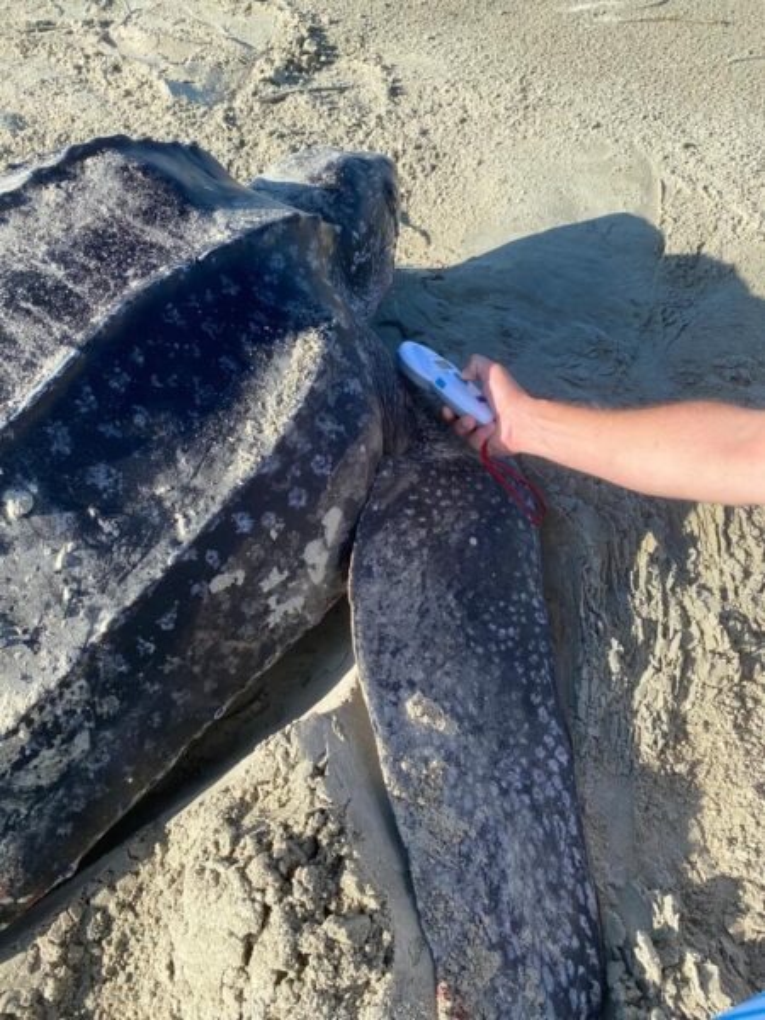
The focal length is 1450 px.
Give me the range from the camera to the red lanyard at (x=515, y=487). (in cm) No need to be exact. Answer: 174 cm
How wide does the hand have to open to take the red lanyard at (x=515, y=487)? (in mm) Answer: 30 mm
